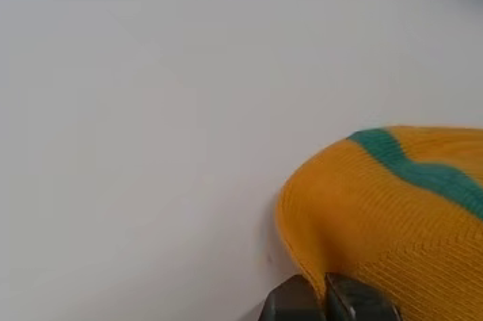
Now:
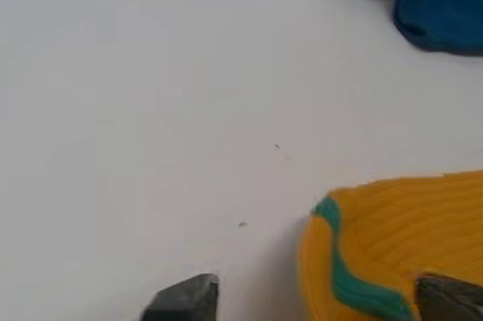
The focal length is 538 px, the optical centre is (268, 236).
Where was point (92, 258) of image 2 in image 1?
out of view
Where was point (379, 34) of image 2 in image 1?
out of view
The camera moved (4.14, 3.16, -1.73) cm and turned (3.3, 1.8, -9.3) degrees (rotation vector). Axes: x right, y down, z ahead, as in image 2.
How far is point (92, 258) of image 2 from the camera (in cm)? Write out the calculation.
Match in image 1: out of view, so can't triangulate
Depth by eye ≈ 10.6 cm
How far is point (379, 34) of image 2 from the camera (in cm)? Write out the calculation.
Match in image 1: out of view, so can't triangulate
Depth by eye ≈ 20.0 cm
